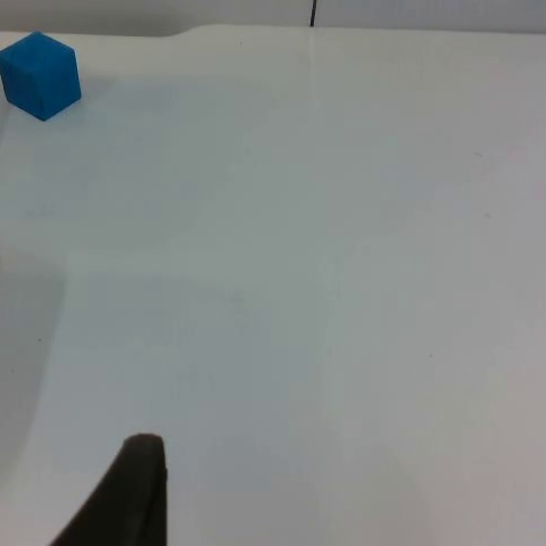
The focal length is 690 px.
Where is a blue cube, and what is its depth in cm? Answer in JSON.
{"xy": [39, 74], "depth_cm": 59.3}
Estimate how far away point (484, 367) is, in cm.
45.7
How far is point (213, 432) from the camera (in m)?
0.426
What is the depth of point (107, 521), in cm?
8.6
